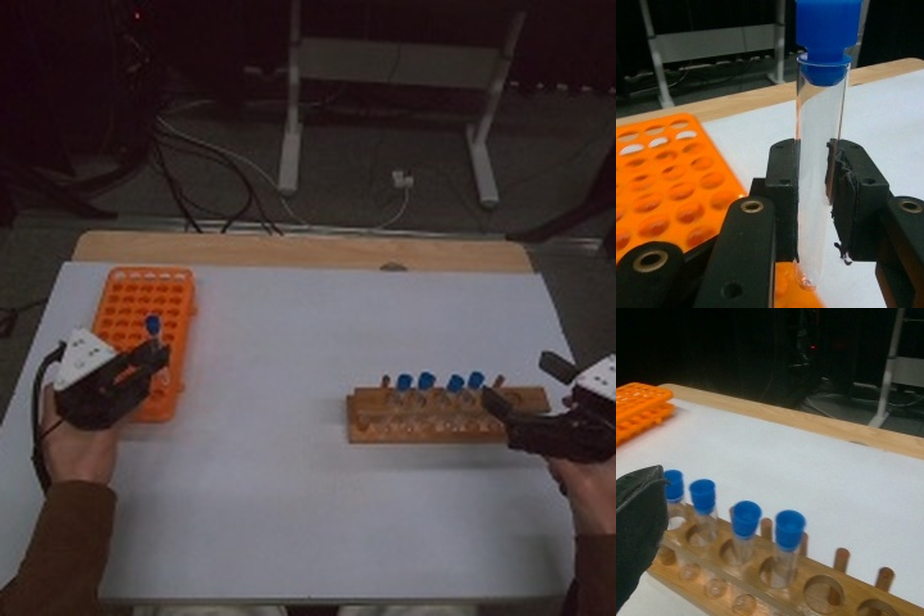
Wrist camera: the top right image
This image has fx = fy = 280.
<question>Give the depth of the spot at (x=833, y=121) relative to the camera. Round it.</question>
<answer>7 centimetres</answer>
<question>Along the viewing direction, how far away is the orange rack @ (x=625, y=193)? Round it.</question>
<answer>20 centimetres</answer>
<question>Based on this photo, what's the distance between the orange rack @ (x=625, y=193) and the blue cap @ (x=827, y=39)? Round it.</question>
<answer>19 centimetres</answer>
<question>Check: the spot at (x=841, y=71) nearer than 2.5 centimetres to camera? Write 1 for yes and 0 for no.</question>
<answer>0</answer>
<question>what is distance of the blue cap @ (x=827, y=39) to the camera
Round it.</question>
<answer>6 centimetres</answer>
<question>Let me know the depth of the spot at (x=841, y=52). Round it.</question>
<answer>6 centimetres</answer>
